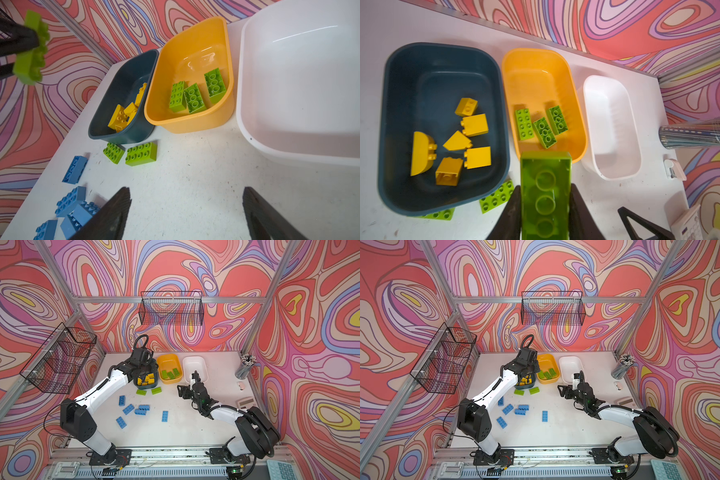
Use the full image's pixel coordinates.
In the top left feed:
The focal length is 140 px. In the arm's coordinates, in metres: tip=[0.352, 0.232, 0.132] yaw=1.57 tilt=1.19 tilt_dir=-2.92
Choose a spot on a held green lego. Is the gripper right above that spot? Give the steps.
Held green lego: at (30, 56)
Going straight down, the gripper lands at: (227, 211)
Gap right in the picture ≈ -0.122 m
Gap up in the picture ≈ 0.115 m
Picture right, in the arm's axes = (cos(yaw), sin(yaw)) = (cos(1.57), sin(1.57)) = (0.001, 1.000)
Picture up, in the arm's axes = (-sin(yaw), cos(yaw)) = (-1.000, 0.001)
Move = gap right × picture right + gap up × picture up = -0.122 × (0.001, 1.000) + 0.115 × (-1.000, 0.001) = (-0.115, -0.122) m
Target = tip + move = (0.352, 0.232) + (-0.115, -0.122) = (0.237, 0.110) m
Distance to move = √((-0.115)² + (-0.122)²) = 0.168 m
Lined up (within 0.02 m)? 0.168 ≥ 0.02, so no
